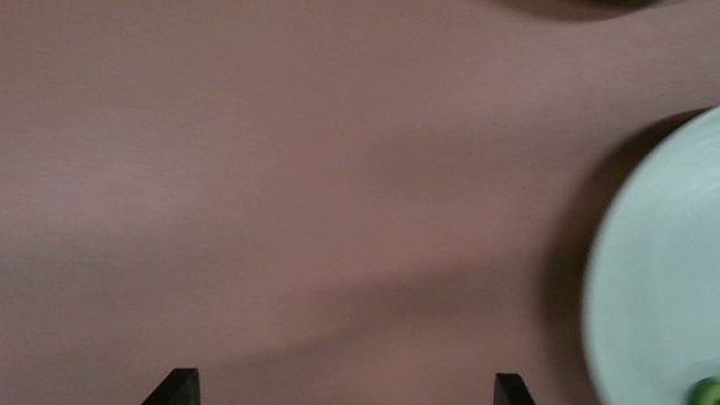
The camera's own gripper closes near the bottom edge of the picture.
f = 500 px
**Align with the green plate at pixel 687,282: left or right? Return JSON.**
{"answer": "right"}

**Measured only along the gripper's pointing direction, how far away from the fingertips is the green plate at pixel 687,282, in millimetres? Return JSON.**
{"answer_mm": 91}

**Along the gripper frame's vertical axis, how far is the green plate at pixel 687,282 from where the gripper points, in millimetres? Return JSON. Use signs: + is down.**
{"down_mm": -16}

